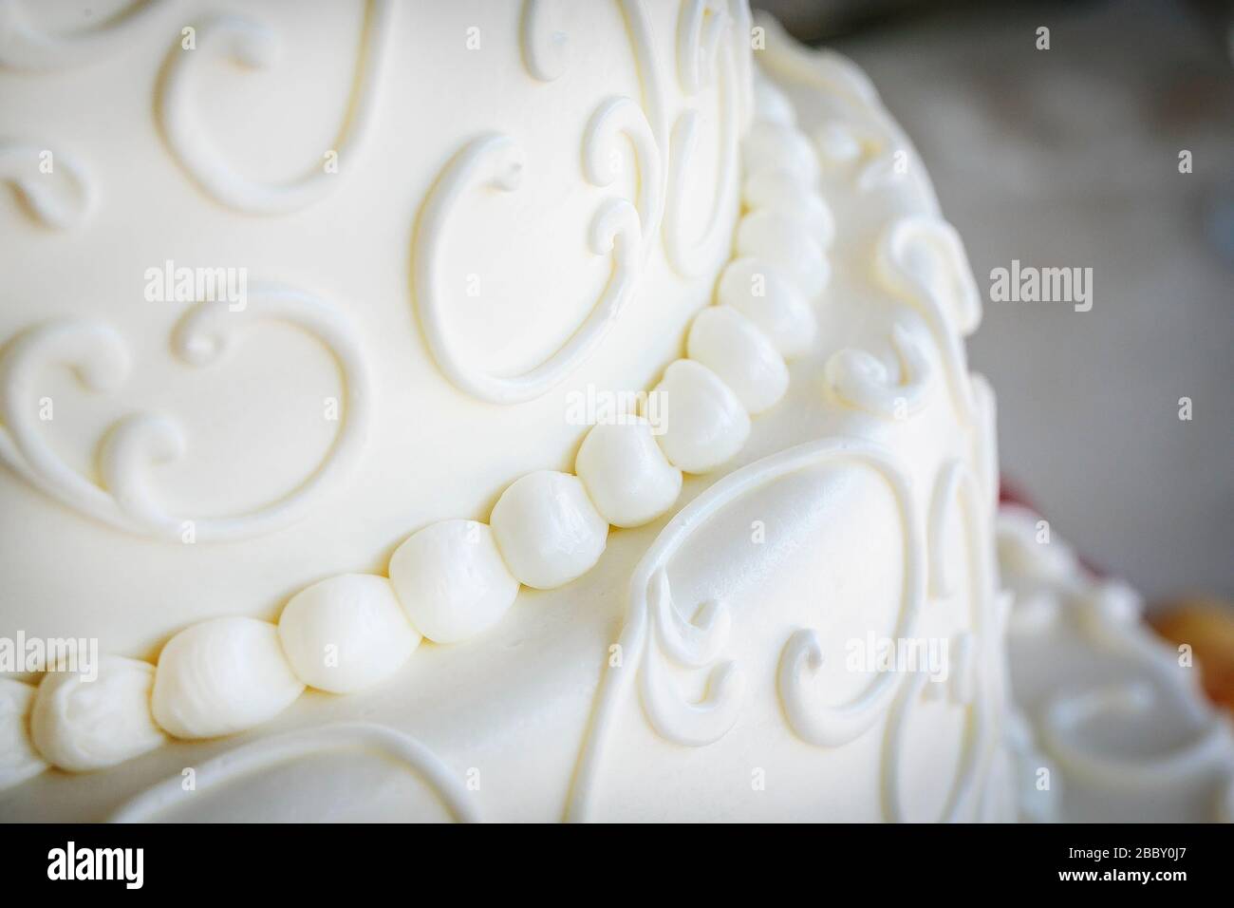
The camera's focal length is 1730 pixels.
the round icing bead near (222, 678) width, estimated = 1.4 cm
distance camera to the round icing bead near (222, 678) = 16.8 cm
